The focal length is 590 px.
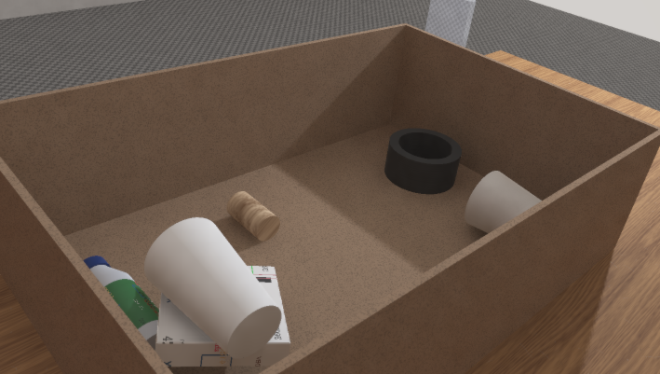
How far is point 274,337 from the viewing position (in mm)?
481

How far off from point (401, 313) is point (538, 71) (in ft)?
3.353

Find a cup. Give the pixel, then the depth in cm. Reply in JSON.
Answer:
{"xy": [212, 286], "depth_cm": 44.9}

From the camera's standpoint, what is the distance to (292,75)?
0.776 meters

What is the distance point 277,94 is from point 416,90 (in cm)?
24.3

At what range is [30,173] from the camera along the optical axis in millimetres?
601

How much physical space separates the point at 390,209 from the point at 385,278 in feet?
0.443

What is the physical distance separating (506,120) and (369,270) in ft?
0.997

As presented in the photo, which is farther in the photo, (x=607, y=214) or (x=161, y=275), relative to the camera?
(x=607, y=214)

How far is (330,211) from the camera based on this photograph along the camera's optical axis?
0.750 metres

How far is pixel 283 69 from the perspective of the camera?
76.1 cm

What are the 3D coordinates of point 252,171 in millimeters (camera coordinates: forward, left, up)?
(811, 105, 22)

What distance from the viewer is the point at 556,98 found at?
2.420 ft

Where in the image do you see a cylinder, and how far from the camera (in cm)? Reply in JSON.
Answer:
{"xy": [253, 215], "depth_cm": 67.6}

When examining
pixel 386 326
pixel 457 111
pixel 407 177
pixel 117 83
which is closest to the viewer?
pixel 386 326

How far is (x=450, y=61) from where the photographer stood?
33.21 inches

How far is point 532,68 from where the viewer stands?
1286 mm

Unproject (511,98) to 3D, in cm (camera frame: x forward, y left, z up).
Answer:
(78.6, -24.4, 11.9)

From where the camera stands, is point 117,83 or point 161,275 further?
point 117,83
